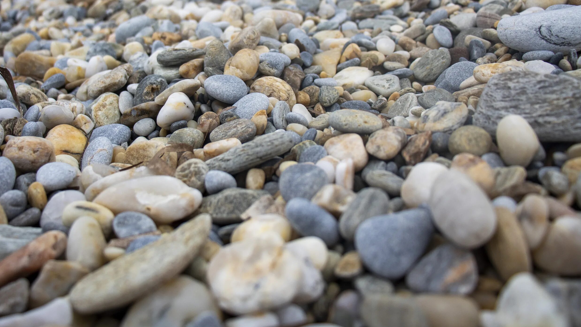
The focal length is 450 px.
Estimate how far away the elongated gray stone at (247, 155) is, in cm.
40.8
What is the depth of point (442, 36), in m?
0.585
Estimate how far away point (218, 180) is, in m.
0.394
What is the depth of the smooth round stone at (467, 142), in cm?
37.5
